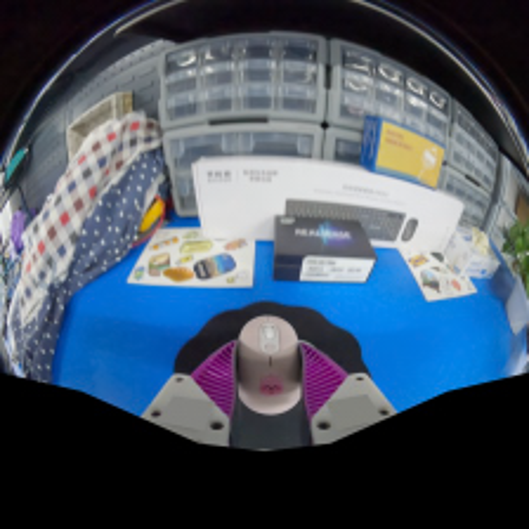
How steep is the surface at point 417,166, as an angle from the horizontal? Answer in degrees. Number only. 89
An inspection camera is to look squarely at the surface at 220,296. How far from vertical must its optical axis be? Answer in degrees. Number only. 0
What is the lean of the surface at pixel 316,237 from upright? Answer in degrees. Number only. 85
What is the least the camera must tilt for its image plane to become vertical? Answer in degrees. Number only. 43
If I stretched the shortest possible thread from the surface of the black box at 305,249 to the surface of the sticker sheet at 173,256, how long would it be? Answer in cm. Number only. 3.3
